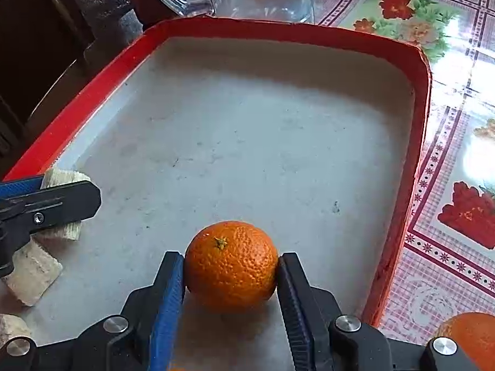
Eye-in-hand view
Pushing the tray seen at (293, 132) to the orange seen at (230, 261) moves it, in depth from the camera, closer
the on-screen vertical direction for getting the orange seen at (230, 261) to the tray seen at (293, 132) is up
